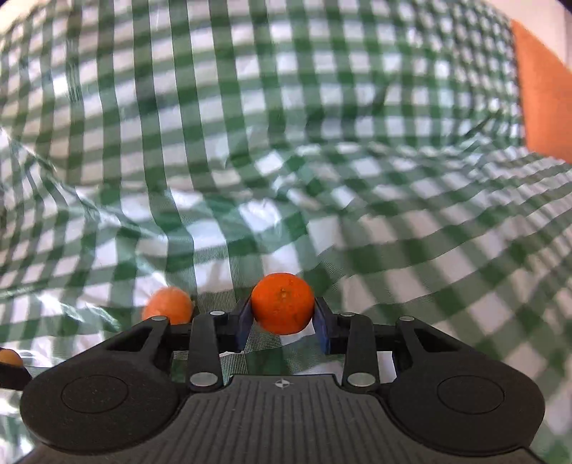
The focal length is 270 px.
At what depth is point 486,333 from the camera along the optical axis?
14.5 cm

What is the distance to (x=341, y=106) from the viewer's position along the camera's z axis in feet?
1.214

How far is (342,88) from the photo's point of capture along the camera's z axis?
0.360m

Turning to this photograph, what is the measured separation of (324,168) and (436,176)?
0.158 metres

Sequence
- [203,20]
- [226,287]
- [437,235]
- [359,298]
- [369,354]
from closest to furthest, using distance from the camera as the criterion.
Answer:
1. [369,354]
2. [359,298]
3. [226,287]
4. [437,235]
5. [203,20]

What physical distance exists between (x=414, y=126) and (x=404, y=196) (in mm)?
223

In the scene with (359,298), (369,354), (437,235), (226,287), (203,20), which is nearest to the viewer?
(369,354)

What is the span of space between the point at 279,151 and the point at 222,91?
12.2 cm

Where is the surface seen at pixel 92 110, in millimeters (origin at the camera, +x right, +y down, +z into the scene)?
(-289, -195, 290)

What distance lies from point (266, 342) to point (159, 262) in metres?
0.126

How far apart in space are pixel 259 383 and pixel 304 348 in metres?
0.116

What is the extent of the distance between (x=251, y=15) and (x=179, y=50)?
0.398ft

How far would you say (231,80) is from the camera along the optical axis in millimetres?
332

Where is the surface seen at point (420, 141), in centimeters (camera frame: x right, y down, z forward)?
(24.7, -17.7, 41.6)

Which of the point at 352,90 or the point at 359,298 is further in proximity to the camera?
the point at 352,90

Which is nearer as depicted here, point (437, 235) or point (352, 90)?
point (437, 235)

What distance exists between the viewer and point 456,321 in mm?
160

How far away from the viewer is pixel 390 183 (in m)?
0.297

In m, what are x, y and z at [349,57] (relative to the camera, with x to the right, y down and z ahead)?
(0.102, -0.289, 0.344)

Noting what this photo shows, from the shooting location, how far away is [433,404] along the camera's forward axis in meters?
0.043

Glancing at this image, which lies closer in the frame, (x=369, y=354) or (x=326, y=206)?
(x=369, y=354)

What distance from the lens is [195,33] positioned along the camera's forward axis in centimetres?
29.3

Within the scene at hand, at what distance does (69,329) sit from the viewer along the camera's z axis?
0.539 feet
